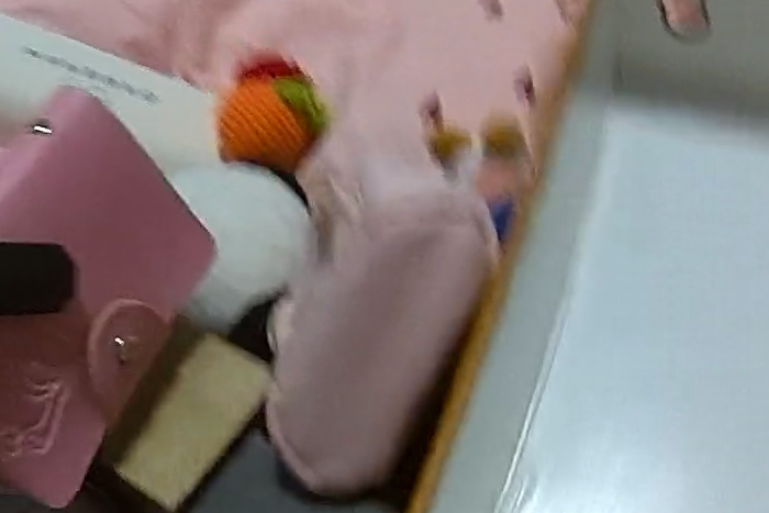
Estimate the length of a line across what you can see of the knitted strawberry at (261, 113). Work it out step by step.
True size ≈ 4.3 cm
Opposite edges: (231, 91), (310, 149)
Size in the image = √((310 - 231)² + (149 - 91)²) = 98 px
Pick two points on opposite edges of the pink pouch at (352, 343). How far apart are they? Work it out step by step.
True size ≈ 9.1 cm
Opposite edges: (294, 473), (433, 168)
Size in the image = √((433 - 294)² + (473 - 168)²) = 335 px
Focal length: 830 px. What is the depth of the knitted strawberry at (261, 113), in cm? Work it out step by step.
Depth = focal length × true size / size in the image = 830 × 4.3 / 98 = 36.4 cm
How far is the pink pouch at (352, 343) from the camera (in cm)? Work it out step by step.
Depth = focal length × true size / size in the image = 830 × 9.1 / 335 = 22.5 cm
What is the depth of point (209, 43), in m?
0.406
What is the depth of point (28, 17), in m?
0.365
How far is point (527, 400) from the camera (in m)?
0.295
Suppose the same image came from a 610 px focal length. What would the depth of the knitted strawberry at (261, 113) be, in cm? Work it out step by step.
Depth = focal length × true size / size in the image = 610 × 4.3 / 98 = 26.8 cm
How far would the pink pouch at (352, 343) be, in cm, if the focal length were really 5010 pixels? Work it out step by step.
Depth = focal length × true size / size in the image = 5010 × 9.1 / 335 = 136.1 cm
